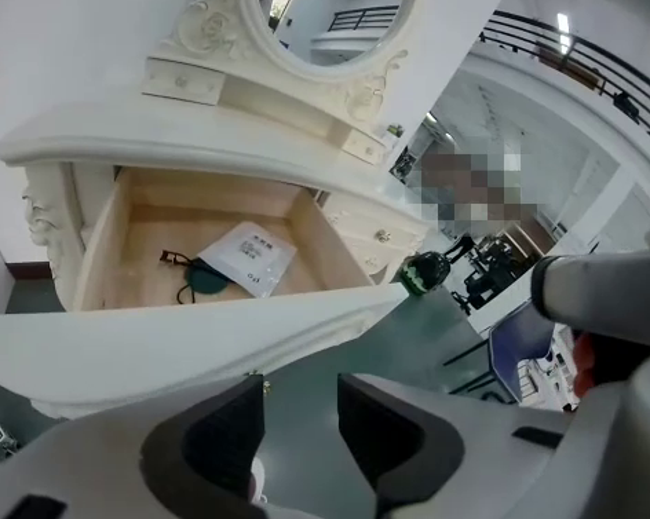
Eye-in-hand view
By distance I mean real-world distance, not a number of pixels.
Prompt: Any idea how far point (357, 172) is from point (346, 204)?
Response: ~12.5 cm.

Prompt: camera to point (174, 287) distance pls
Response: ~20.1 cm.

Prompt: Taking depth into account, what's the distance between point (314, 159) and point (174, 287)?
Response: ~31.9 cm.

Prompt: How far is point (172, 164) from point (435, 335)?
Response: ~193.7 cm.

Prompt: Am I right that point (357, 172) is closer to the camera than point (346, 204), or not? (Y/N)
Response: N.

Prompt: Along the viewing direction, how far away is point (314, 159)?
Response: ~37.4 cm.

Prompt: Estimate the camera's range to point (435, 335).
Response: ~159.6 cm.

